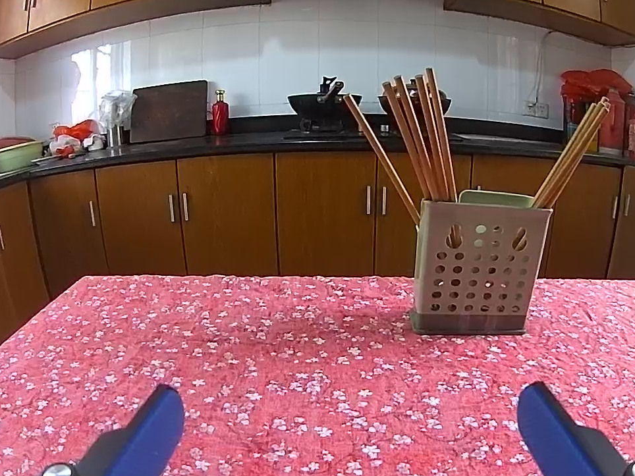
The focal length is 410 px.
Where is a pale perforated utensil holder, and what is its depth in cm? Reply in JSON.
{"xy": [479, 253], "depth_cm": 38.2}
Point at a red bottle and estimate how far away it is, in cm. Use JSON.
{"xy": [220, 112], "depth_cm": 175.8}
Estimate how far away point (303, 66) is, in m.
1.79
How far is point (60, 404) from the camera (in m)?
0.27
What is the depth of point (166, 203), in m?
1.43
